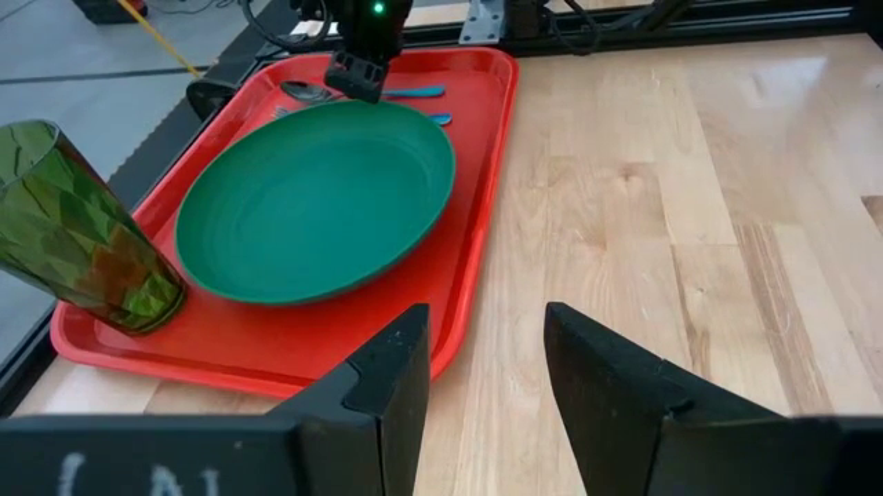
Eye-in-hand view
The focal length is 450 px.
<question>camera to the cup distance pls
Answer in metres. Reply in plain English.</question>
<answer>Depth: 0.294 m.</answer>
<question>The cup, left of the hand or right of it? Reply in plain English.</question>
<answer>Pretty sure it's left.</answer>
